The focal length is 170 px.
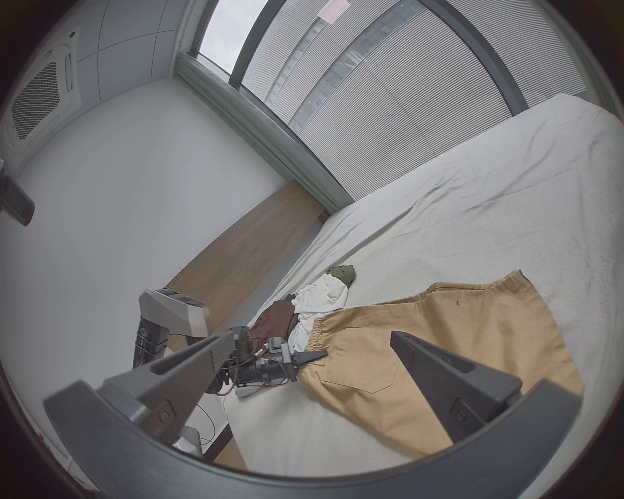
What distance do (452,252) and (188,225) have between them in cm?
125.8

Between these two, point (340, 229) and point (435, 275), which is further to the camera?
point (340, 229)

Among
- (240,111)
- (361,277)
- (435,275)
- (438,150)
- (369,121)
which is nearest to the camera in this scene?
(435,275)

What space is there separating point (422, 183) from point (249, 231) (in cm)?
103.2

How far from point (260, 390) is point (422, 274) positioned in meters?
0.54

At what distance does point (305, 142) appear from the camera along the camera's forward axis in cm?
126.2

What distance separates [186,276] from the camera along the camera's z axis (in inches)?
32.10

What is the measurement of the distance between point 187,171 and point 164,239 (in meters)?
0.53

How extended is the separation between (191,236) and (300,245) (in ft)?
2.48

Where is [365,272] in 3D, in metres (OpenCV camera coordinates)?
(0.168, 0.067, 0.505)

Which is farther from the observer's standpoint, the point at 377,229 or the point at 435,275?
the point at 377,229

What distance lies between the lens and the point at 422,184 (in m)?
0.64

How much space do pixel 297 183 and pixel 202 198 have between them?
31.18 inches

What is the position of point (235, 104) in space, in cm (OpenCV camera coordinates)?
(-63.1, -121.7, 105.5)

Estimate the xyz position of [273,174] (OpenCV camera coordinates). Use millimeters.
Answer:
(-342, -673, 1411)

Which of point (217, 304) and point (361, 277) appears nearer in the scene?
point (361, 277)

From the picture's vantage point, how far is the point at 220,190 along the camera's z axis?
1.09 meters

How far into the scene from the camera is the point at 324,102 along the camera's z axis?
0.96m

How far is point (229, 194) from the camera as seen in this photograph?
113.3 centimetres

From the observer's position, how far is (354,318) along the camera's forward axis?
333 mm

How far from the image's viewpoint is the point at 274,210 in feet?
4.03

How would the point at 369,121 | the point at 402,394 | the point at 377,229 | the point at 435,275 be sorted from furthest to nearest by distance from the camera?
the point at 369,121, the point at 377,229, the point at 435,275, the point at 402,394

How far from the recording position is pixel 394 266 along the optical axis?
42.3cm
